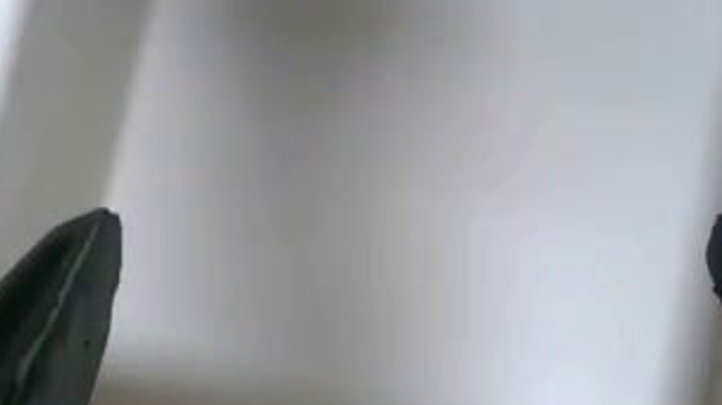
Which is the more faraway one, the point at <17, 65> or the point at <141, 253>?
the point at <141, 253>
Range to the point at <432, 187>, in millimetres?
395 mm
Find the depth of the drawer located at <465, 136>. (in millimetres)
396 mm
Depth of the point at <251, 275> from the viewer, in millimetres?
390 mm
